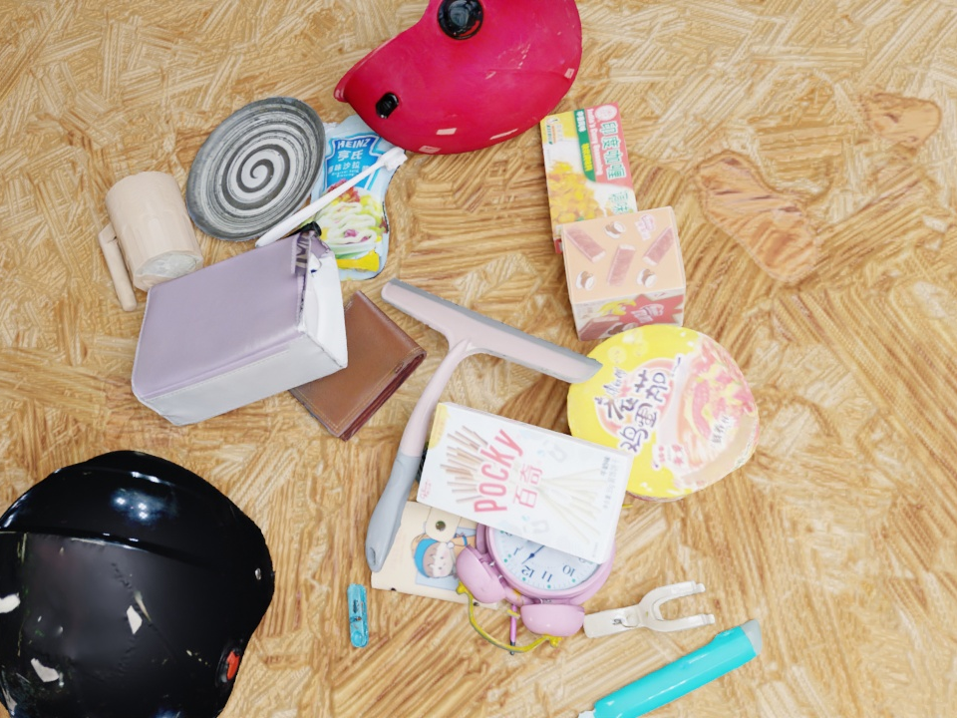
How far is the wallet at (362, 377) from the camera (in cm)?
89.5
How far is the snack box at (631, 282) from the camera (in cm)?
80.8
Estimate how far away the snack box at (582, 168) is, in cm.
87.1
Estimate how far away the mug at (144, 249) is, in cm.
99.3
